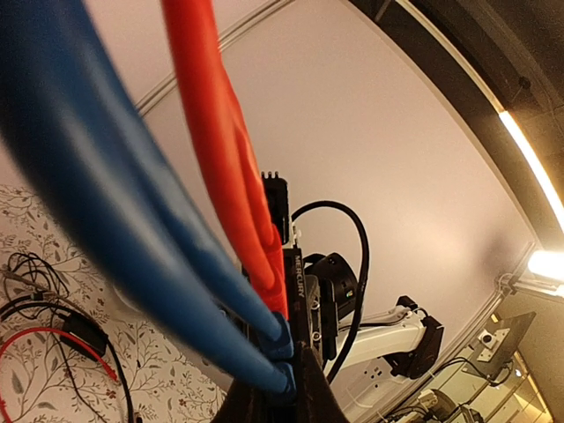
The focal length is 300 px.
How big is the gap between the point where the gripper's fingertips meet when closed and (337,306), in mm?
214

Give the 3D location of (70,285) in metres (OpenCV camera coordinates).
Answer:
(-0.387, 0.144, 0.453)

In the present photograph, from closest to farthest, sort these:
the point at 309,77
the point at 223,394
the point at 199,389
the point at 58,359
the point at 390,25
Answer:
the point at 58,359 → the point at 199,389 → the point at 223,394 → the point at 309,77 → the point at 390,25

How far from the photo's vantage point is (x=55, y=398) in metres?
0.251

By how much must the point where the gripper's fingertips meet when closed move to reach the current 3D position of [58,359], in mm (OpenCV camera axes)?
(-311, 162, 212)

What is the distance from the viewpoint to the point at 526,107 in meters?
1.701

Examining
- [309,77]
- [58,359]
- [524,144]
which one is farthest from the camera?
[524,144]

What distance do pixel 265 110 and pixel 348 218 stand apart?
32.8 cm

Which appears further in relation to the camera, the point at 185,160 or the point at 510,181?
the point at 510,181

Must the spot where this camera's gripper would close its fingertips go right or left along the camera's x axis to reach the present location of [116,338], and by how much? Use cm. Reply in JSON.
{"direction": "left", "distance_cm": 29.7}

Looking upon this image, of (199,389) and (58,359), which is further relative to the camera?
(199,389)

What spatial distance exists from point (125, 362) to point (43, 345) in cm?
16.3

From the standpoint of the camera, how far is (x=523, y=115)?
5.770 feet

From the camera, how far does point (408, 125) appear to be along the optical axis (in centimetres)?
72.1

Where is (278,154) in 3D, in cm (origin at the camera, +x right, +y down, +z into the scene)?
(-0.1, -12.4, 69.9)

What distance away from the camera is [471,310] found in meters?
0.706

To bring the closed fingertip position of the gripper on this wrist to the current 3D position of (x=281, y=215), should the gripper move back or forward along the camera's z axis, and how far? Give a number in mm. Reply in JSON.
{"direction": "forward", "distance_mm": 124}

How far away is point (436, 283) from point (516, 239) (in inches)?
13.02

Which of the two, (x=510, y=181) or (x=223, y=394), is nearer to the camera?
(x=223, y=394)

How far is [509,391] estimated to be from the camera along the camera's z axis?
2.851 meters

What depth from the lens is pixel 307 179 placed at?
2.298 feet

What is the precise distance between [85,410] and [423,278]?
76.5 centimetres

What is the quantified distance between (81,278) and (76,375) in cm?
23.5

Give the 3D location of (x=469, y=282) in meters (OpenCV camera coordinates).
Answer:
(0.532, 0.211, 0.709)

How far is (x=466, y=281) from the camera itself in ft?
2.325

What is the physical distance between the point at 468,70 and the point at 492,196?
1.395 metres

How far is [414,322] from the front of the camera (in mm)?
388
